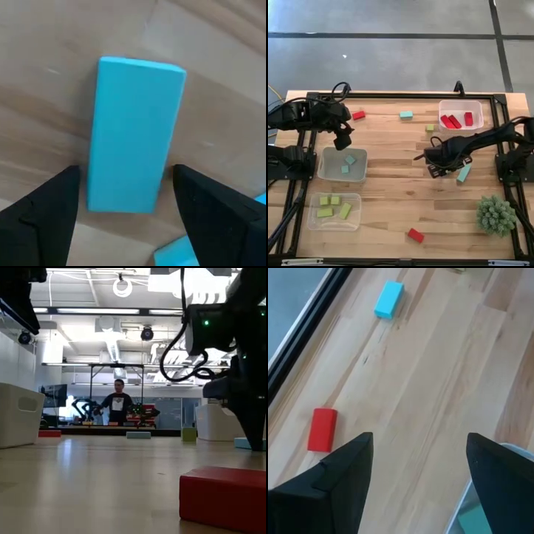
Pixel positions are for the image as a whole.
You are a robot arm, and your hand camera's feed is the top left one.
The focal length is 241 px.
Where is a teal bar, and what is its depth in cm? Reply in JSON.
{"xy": [135, 136], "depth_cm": 9.1}
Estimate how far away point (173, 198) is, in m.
0.120
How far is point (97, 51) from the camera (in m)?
0.092
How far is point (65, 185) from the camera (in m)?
0.085
